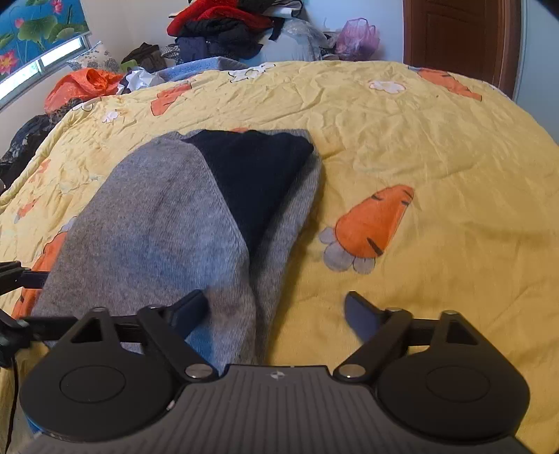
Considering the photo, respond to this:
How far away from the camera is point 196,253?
0.521ft

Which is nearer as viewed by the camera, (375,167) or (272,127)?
(375,167)

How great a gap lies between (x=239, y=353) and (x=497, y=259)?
0.185m

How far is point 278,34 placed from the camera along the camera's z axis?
4.358 ft

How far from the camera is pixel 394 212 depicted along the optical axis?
183 mm

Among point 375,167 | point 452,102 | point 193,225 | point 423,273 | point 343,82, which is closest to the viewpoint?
point 423,273

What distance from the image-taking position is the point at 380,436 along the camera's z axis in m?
0.035

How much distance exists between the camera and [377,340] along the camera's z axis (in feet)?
0.232

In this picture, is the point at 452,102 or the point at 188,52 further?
the point at 188,52

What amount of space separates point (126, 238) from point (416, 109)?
37.1 cm

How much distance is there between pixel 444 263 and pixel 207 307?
0.153 meters

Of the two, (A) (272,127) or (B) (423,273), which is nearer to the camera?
(B) (423,273)

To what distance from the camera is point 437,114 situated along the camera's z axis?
0.906ft

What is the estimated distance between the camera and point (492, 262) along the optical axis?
13.8 cm

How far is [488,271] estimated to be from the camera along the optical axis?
5.32 inches

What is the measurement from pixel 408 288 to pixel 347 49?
1854mm

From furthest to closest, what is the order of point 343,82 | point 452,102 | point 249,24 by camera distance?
point 249,24 > point 343,82 > point 452,102

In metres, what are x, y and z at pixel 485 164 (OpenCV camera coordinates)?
(0.223, -0.075, 0.204)

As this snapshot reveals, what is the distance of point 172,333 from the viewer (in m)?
0.071

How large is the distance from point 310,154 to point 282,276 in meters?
0.116

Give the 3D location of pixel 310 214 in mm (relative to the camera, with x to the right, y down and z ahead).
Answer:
(26, -15, 199)

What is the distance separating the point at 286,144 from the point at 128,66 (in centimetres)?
238.9

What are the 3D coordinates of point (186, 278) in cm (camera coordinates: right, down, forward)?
(-5.6, 2.7, 15.3)
